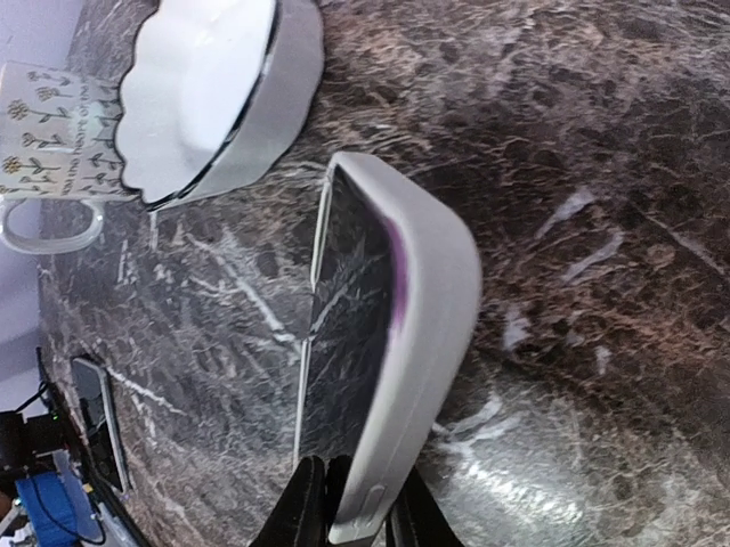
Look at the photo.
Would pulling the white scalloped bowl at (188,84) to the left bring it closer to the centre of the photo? no
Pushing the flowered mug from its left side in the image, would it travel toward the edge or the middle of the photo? the middle
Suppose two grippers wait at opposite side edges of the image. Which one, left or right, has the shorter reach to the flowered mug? left
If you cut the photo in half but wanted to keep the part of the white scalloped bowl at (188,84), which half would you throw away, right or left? right
